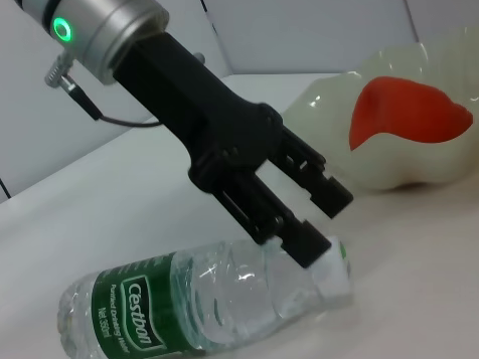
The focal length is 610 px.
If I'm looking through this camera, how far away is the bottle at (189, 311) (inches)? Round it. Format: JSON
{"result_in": 13}
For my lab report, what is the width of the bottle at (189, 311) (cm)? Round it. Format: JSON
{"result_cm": 6}
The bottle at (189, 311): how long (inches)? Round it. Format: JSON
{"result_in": 7}
